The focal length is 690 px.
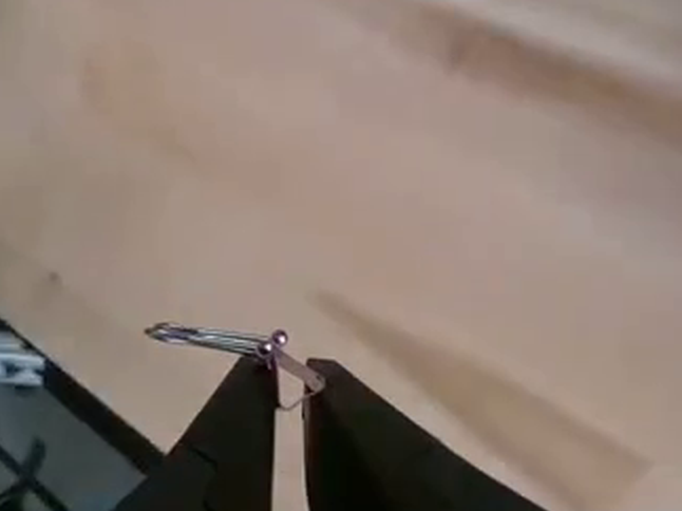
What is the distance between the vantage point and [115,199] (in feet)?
0.945

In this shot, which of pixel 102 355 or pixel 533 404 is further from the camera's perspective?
pixel 102 355

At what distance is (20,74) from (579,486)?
278 mm

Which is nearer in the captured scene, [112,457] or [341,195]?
[341,195]

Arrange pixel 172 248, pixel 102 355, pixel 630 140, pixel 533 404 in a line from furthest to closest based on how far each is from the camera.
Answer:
pixel 102 355
pixel 172 248
pixel 533 404
pixel 630 140

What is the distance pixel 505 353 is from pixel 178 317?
0.137m

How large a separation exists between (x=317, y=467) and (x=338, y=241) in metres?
0.160

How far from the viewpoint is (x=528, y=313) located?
219 millimetres

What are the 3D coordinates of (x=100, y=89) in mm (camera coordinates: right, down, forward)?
(-100, -69, 274)

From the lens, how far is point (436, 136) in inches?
8.51

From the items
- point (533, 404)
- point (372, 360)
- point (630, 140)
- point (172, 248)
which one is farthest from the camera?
point (172, 248)

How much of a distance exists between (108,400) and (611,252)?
24.0 centimetres

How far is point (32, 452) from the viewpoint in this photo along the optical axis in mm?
381

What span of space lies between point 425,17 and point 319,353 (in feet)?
0.402

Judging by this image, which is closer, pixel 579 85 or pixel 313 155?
pixel 579 85

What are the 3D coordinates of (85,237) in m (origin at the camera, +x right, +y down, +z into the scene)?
(-0.119, -0.008, 0.304)

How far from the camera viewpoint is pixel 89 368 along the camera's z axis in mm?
330

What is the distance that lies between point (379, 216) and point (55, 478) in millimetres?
271

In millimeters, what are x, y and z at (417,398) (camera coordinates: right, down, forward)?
(25, 50, 245)

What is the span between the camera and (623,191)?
0.197 meters

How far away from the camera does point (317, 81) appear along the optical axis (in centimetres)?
22.9

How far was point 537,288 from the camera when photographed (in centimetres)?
21.5

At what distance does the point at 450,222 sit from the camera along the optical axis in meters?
0.222
